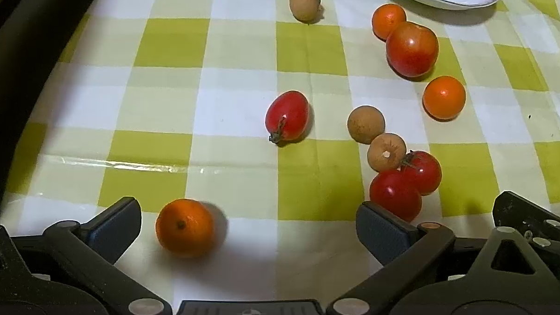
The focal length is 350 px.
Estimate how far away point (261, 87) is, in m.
0.250
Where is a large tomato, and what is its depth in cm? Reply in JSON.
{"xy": [413, 43], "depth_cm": 23.4}
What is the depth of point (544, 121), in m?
0.236
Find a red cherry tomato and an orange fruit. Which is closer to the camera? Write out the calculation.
Red cherry tomato: pixel (286, 119), depth ≈ 21.3 cm
Orange fruit: pixel (185, 231), depth ≈ 17.1 cm
Comparison: 17.1 < 21.3
Closer: orange fruit
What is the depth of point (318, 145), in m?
0.227
